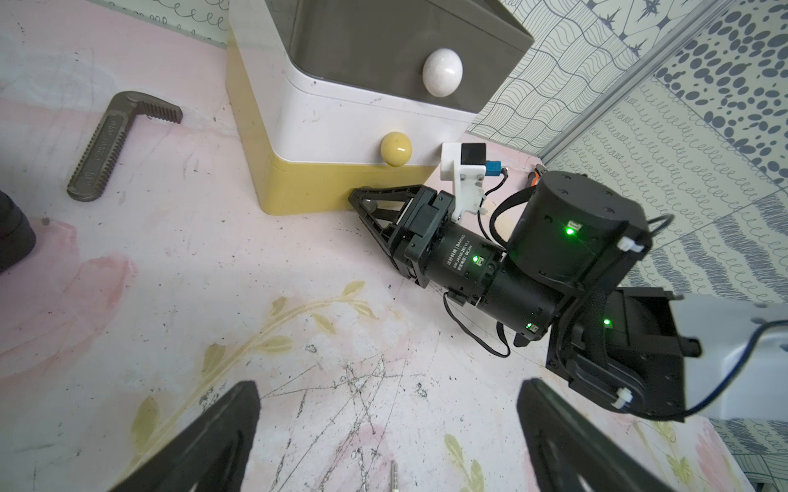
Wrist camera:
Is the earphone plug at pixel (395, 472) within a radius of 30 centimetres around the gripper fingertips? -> yes
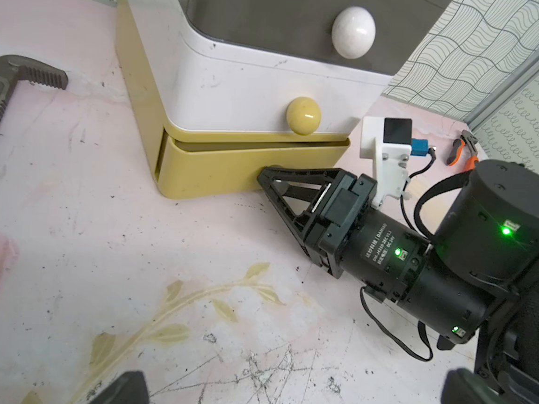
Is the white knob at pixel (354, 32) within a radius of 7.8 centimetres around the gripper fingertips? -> no
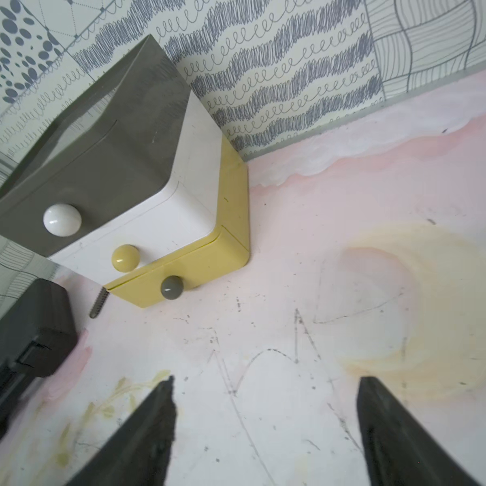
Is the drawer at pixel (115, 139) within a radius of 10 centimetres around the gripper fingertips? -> no
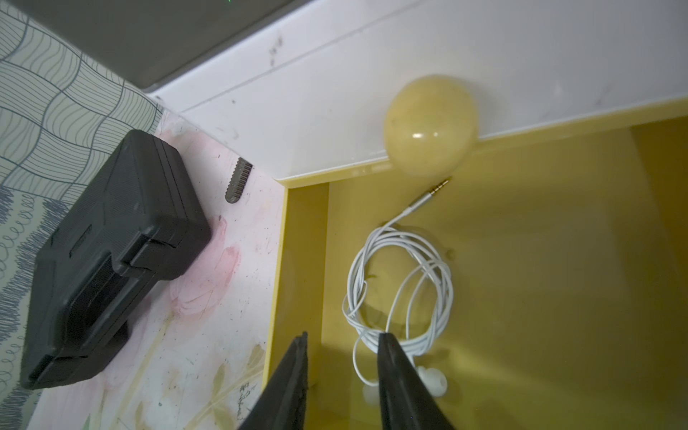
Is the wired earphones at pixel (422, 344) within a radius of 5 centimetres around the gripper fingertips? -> no
